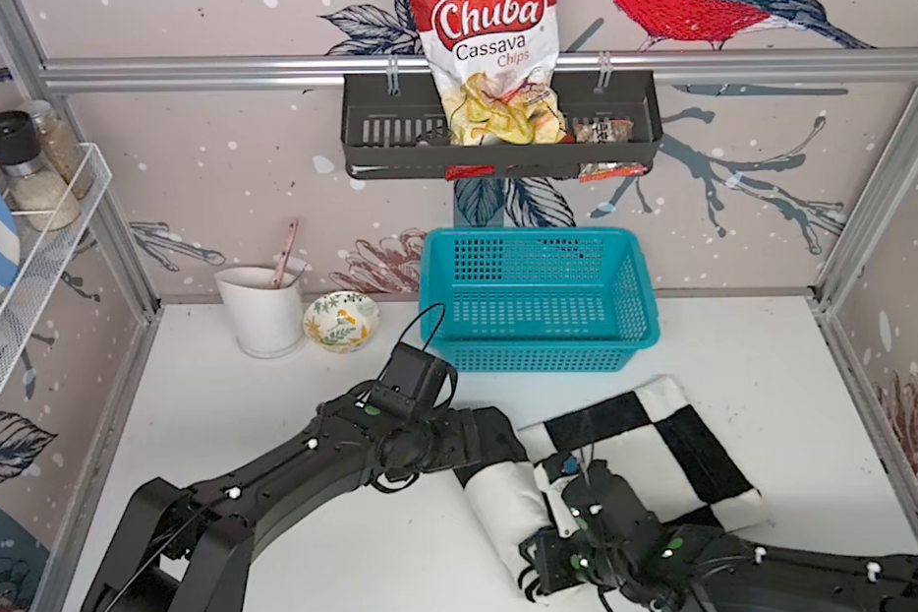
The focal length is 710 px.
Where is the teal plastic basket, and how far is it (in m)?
(523, 300), 1.232 m
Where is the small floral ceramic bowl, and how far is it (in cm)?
(342, 323), 119.0 cm
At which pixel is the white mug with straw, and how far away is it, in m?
(262, 301), 1.062 m
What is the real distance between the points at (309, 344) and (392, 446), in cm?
51.9
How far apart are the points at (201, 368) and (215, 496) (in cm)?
68.4
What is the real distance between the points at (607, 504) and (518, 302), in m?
0.597
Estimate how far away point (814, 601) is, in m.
0.528
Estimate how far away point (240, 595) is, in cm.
49.9
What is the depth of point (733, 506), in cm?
95.2
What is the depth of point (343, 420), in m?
0.660
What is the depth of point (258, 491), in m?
0.533
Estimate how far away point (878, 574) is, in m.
0.503
